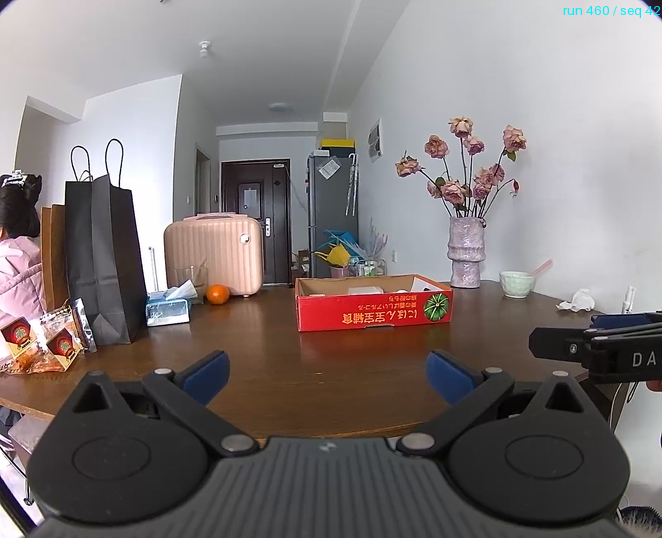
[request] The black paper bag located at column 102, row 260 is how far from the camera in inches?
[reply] Roughly 18.2 inches.
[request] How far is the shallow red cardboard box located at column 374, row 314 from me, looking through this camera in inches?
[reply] Roughly 23.5 inches.
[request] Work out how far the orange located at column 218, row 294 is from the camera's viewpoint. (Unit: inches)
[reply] Roughly 31.3 inches.
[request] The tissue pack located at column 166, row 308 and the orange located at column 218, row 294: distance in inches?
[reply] Roughly 7.5 inches.
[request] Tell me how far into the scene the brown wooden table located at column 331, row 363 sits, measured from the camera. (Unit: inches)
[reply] Roughly 17.6 inches.
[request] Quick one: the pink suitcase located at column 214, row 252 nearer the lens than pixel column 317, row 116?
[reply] Yep.
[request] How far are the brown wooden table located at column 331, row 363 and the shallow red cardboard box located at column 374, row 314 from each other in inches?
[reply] Roughly 7.1 inches.
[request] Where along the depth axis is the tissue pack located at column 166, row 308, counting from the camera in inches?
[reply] Roughly 24.2 inches.
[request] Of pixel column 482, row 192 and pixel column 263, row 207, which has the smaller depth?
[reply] Pixel column 482, row 192.
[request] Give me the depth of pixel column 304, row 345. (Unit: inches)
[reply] Roughly 20.4 inches.
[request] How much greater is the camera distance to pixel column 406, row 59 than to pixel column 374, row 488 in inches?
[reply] Roughly 66.0 inches.
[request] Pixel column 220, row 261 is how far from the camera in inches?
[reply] Roughly 33.8 inches.
